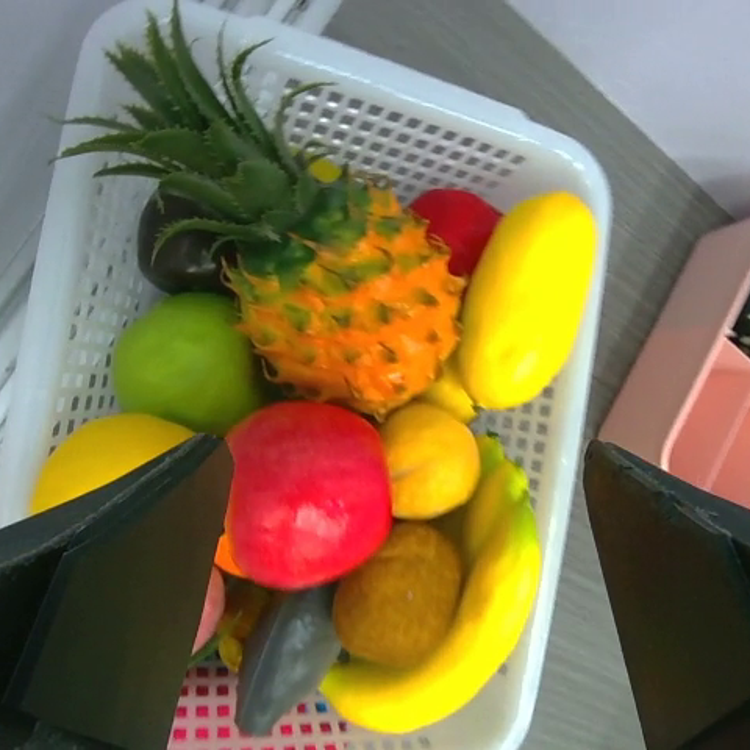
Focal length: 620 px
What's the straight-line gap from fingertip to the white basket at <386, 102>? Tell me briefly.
About 21.6 cm straight-line.

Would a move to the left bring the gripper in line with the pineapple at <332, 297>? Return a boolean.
True

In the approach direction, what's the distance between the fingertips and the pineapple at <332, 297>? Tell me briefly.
About 10.2 cm along the axis.

